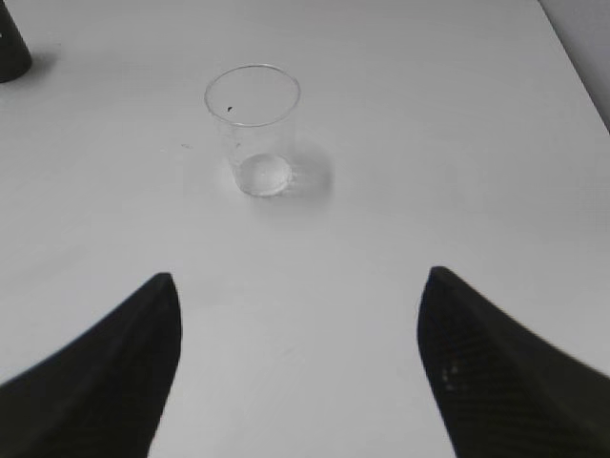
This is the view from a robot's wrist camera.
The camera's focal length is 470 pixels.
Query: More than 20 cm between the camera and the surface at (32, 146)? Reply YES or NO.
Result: YES
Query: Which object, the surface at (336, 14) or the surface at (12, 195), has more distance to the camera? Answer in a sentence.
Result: The farther one is the surface at (336, 14).
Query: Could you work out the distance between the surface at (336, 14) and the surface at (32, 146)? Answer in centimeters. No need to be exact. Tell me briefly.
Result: Estimated: 37 cm.
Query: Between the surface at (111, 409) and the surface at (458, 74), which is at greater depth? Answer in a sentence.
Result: It's the surface at (458, 74).
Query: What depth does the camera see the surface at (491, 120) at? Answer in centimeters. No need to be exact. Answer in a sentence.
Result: It's 46 cm away.
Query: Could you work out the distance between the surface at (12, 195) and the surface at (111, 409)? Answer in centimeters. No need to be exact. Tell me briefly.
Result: Approximately 41 cm.
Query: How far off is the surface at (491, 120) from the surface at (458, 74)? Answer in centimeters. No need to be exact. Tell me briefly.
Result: approx 7 cm
